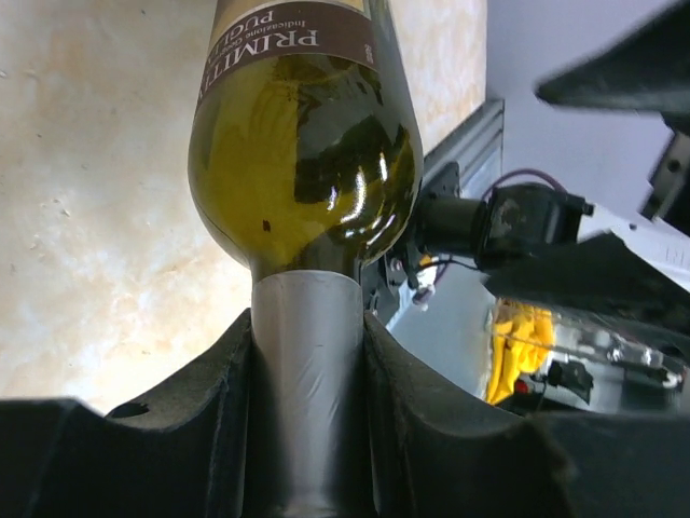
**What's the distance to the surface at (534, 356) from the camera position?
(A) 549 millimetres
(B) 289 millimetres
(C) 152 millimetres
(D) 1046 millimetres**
D

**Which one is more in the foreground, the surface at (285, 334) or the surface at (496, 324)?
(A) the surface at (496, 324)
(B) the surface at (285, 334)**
B

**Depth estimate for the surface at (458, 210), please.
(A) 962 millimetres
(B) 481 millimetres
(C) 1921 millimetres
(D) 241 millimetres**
B

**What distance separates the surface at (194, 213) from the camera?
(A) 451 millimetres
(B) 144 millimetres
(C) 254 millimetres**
C

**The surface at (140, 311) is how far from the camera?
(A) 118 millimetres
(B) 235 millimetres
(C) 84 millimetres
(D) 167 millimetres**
B

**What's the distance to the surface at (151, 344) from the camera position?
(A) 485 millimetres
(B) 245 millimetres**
B

